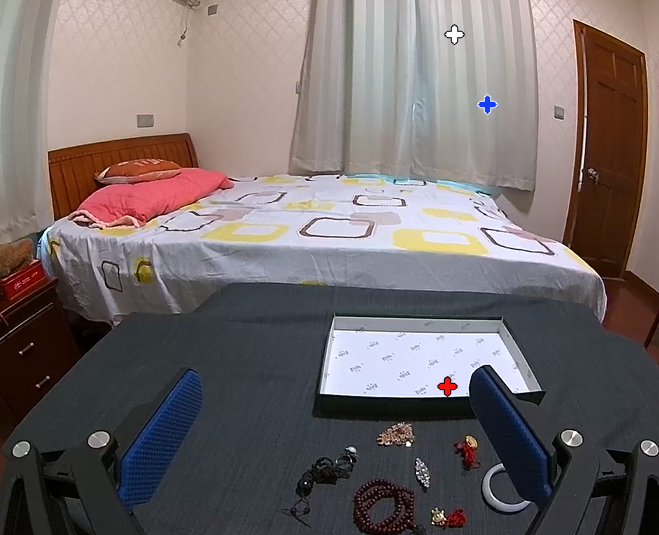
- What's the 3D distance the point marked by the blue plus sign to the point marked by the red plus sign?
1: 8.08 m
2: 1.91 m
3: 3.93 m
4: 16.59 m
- 2
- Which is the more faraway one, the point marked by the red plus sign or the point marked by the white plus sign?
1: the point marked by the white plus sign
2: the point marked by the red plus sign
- 1
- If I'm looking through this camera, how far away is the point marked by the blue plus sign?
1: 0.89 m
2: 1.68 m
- 2
